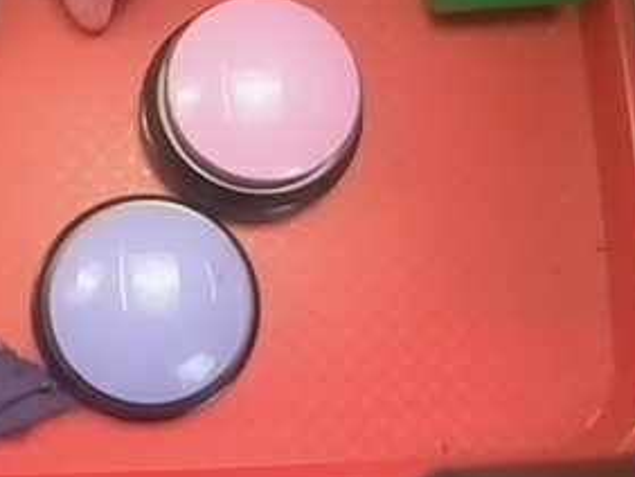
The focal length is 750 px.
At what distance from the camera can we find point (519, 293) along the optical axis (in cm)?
35.6

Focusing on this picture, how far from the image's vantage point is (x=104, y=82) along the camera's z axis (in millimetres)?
328

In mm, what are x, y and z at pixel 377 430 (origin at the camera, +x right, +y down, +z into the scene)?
(27, 83, 329)

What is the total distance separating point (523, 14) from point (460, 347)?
0.522ft

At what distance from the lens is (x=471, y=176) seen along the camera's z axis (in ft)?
1.184

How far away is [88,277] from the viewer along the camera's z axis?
0.282 metres

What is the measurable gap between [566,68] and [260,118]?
157 millimetres

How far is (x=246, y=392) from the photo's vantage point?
1.043 feet

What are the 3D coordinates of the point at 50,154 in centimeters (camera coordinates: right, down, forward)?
(-11.4, -3.9, 31.7)

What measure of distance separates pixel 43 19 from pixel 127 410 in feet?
0.591

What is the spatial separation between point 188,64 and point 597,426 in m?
0.237

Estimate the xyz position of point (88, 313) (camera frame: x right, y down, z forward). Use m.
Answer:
(-0.087, 0.028, 0.280)

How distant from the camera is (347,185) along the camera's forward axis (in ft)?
1.136

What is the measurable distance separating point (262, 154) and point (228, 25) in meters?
0.055

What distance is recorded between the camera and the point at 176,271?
29.0cm

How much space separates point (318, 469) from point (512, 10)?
9.04 inches

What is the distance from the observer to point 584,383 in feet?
1.166

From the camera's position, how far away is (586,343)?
359 mm
